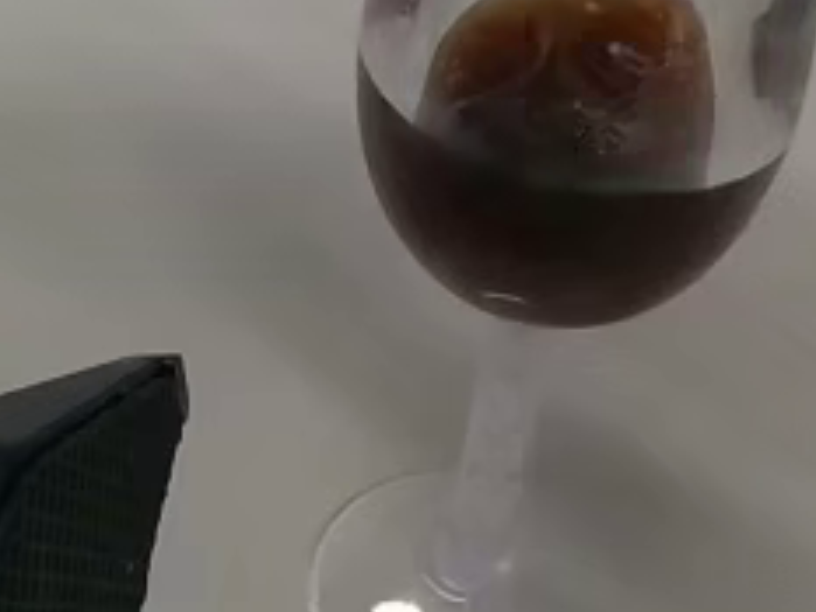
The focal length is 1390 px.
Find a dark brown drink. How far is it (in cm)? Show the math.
Pixel: (544, 187)
Endpoints: (406, 240), (711, 77)
Span in the image = √((711 - 406)² + (240 - 77)²) = 346 px
Actual span ≈ 5.5 cm
Depth = focal length × actual span / span in the image = 1390 × 5.5 / 346 = 22.1 cm
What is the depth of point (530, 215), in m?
0.206
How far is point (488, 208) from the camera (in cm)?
20.7
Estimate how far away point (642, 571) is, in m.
0.321
